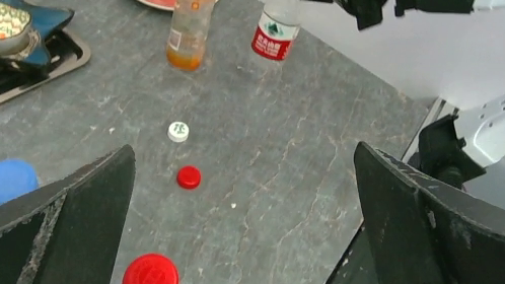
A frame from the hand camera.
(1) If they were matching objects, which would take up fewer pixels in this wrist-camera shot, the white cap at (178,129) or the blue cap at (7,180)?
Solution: the white cap
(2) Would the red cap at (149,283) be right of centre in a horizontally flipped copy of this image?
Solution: yes
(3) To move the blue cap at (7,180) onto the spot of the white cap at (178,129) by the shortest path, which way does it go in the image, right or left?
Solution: right
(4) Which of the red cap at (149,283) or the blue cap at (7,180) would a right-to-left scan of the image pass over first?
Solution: the red cap
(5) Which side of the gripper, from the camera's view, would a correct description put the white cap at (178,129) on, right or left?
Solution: left
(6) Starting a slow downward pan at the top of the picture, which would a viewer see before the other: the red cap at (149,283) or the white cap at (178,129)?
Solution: the white cap
